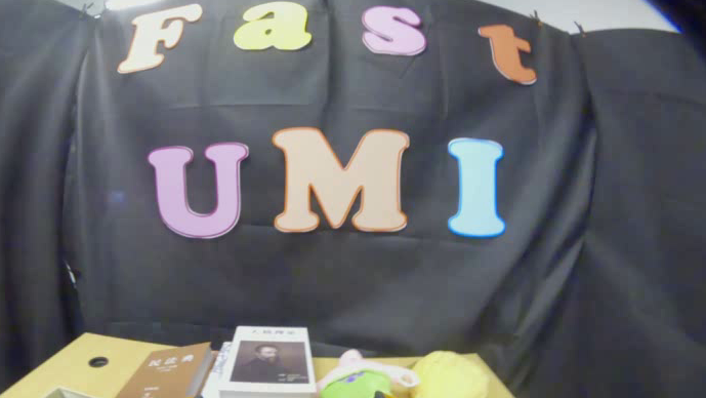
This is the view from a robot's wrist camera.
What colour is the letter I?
Light blue
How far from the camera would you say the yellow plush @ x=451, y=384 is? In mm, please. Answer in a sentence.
The depth is 541 millimetres.
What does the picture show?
Colourful letters spelling "Fast UMI" hang on a black curtain above a table with books and soft-looking toys.
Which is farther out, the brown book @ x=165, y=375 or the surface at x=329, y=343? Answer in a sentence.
The surface at x=329, y=343 sits farther back.
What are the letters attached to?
A black curtain
